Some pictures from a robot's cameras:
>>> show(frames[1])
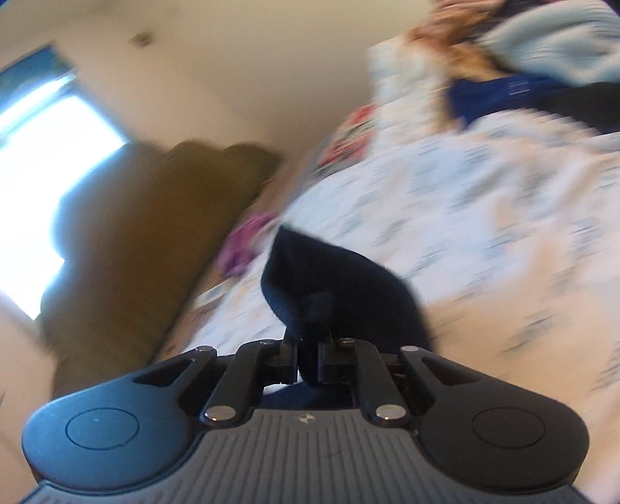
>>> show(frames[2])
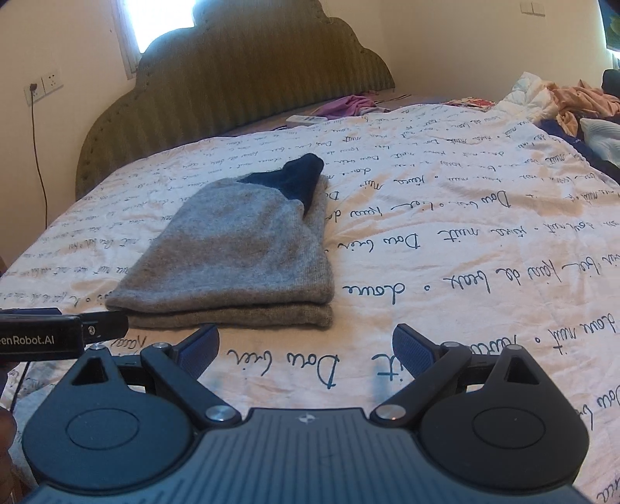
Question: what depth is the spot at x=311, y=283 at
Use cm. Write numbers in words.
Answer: twenty centimetres

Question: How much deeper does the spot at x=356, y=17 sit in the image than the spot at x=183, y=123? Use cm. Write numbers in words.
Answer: forty centimetres

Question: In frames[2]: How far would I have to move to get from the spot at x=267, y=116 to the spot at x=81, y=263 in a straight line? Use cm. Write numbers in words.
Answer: one hundred twenty-two centimetres

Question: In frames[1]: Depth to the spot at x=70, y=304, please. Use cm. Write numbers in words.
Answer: eighty-seven centimetres

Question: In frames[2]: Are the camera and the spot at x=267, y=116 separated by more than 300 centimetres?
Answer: no

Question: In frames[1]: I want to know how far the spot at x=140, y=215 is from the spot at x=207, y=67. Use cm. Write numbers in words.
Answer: one hundred fifteen centimetres

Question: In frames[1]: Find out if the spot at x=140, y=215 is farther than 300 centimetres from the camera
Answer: no

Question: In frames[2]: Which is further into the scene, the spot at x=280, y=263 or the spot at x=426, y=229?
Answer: the spot at x=426, y=229

